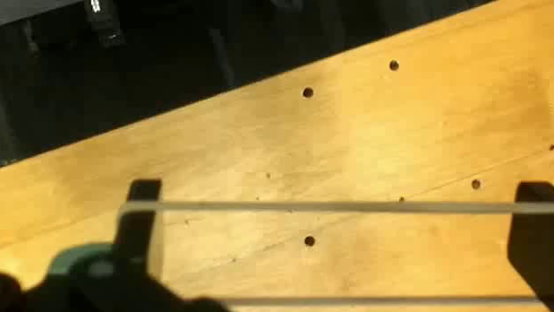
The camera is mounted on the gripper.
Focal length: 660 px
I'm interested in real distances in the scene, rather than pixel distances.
> Tell me the distance between point 49,172 and point 136,44. Reply in plain English.
Looks like 0.800 m.
> From where this photo was taken, how far away is point 49,172? Reply in plain English.
It's roughly 0.555 m from the lens.
> How far away from the viewer does point 539,136 sit? Reply in plain English.
Point 539,136 sits about 0.612 m away.
> Which of point 297,160 and point 67,91 is at the front, depth-wise? Reply in plain English.
Point 297,160 sits closer.
> whats closer to the camera point 506,290 or point 136,44
Reply in plain English.
I'd say point 506,290.
> What's the depth of point 315,53 in this frame? Reply in plain English.
That's 1.377 m.
> I need the actual distance from point 315,53 to point 539,136, not the on-screen one. Reply in plain English.
Roughly 0.805 m in a straight line.
